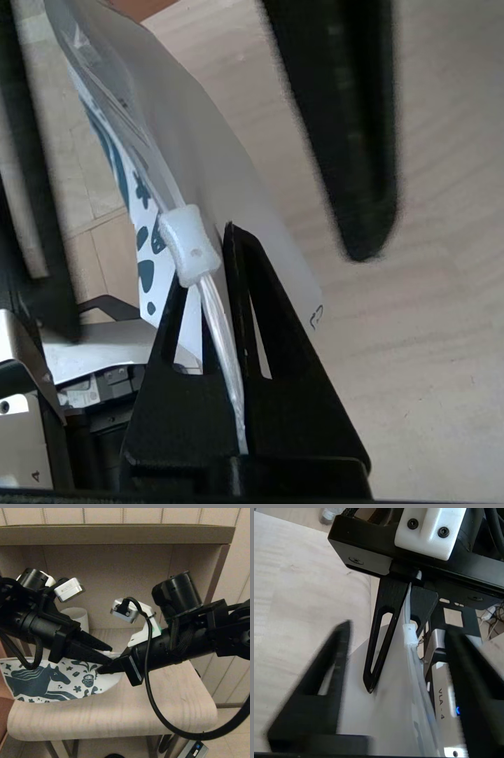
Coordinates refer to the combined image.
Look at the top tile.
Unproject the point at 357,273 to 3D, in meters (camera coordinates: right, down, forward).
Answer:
(0.048, 0.010, 0.221)

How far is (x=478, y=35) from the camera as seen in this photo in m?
0.252

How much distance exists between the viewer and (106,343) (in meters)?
0.772

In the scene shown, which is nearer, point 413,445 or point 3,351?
point 413,445

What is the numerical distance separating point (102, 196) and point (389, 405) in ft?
3.601

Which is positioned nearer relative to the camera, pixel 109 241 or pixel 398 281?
pixel 398 281

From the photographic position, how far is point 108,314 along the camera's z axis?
819 millimetres

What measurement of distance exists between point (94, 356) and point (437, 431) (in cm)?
68.4

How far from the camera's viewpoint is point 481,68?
0.808 ft

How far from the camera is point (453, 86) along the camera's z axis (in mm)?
246

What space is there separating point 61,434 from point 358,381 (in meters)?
0.350

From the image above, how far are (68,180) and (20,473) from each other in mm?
1003

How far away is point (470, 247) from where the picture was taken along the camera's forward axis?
21.9 cm

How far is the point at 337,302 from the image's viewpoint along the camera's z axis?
21.8 centimetres

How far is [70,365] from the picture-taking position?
0.773 meters

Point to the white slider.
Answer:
(189,245)

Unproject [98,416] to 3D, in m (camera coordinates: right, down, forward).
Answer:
(-0.289, 0.309, 0.813)

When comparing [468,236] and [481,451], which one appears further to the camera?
[468,236]
